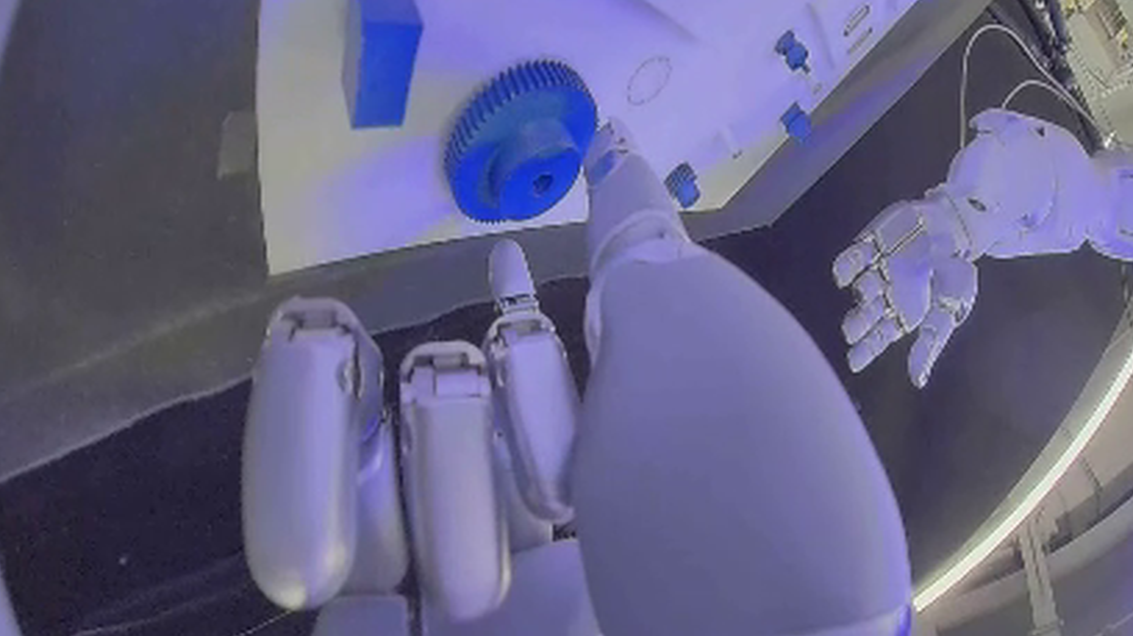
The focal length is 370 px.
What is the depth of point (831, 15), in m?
0.17
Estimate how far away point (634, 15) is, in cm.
12.1
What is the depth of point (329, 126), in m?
0.08
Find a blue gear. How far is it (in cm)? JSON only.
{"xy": [517, 145], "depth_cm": 11.9}
